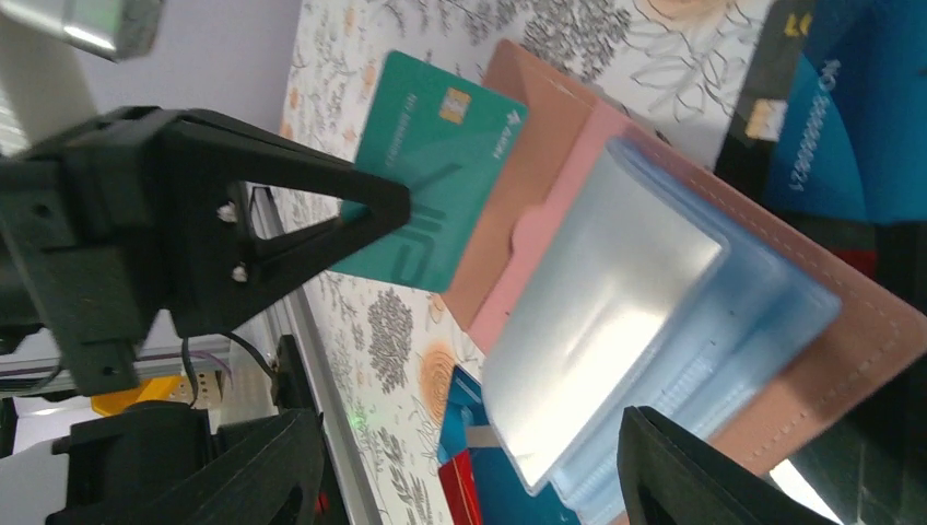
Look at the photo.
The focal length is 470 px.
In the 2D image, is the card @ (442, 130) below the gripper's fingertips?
No.
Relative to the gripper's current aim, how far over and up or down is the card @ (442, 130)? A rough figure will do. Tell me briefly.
Shift it 1 cm left and 4 cm up.
